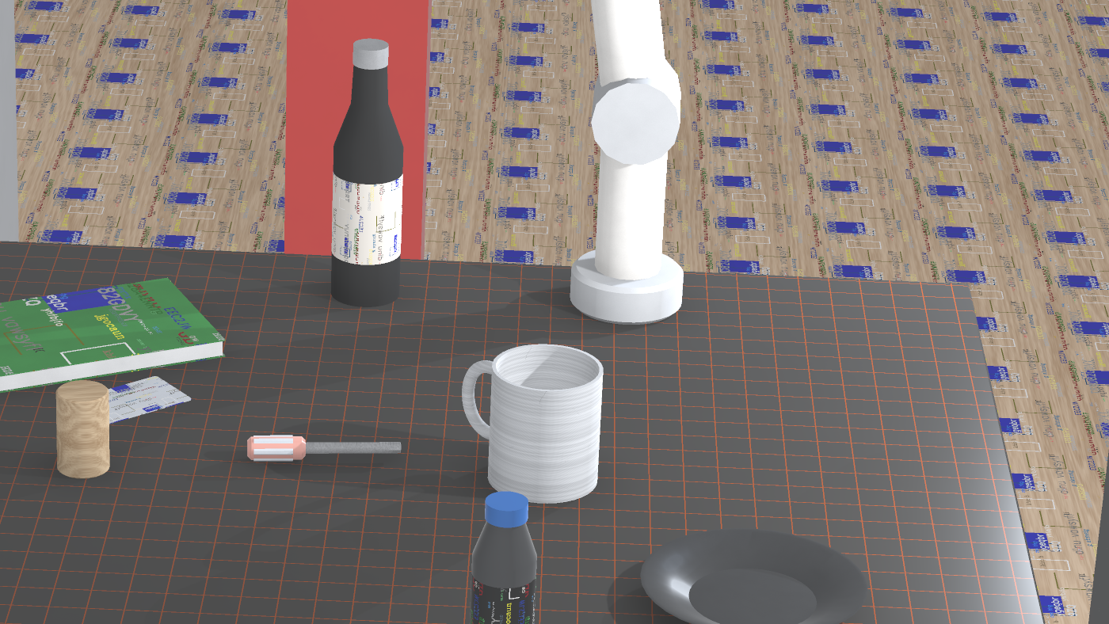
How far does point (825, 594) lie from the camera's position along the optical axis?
2679 mm

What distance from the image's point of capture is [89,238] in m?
5.527

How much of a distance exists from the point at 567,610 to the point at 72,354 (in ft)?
1.822

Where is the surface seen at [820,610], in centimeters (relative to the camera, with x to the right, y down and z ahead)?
(19.5, 22.0, 265.7)

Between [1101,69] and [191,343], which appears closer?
[191,343]

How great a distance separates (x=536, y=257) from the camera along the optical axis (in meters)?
5.534

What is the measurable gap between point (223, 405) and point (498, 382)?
27.4 cm

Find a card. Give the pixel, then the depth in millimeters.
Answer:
(142, 398), 2947 millimeters

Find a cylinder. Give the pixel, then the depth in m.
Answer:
(82, 429), 2.795 m

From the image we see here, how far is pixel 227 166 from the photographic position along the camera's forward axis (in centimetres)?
581.8

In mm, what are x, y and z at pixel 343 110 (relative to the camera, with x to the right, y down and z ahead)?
(-308, -294, 5270)

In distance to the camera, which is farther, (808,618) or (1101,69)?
(1101,69)

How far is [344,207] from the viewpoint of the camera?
310.3cm

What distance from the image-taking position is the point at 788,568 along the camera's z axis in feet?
8.904

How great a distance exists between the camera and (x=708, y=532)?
2736mm

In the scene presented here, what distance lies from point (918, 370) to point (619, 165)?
0.308 metres

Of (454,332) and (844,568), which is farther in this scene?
(454,332)

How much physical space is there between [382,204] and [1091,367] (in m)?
2.351

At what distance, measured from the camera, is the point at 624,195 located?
3092 mm
